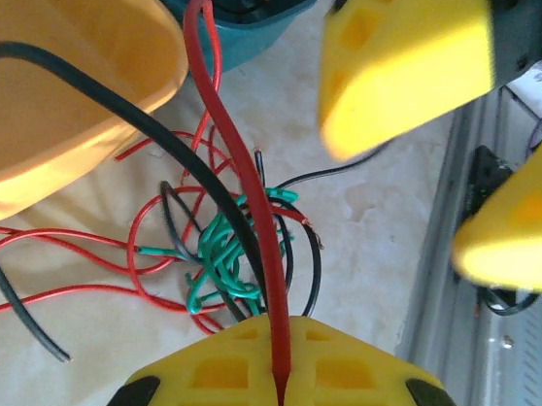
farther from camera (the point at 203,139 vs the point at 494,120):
the point at 494,120
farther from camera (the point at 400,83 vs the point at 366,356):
the point at 400,83
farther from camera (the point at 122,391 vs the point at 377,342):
the point at 377,342
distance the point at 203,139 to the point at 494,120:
444 mm
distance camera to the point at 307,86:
352 mm
